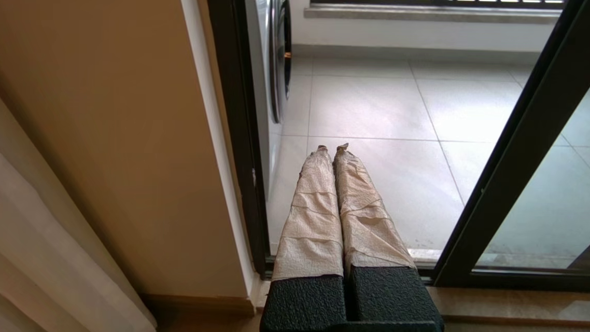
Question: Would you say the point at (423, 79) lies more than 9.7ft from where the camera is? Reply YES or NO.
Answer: NO

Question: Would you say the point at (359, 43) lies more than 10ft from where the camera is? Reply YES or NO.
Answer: NO

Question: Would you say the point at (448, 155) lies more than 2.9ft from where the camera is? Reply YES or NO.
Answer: YES

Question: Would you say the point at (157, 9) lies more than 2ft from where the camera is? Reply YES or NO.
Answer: NO

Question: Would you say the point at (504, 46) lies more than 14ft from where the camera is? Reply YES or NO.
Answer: NO

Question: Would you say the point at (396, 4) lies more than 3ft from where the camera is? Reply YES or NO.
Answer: YES

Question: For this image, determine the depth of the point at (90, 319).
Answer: Roughly 2.2ft

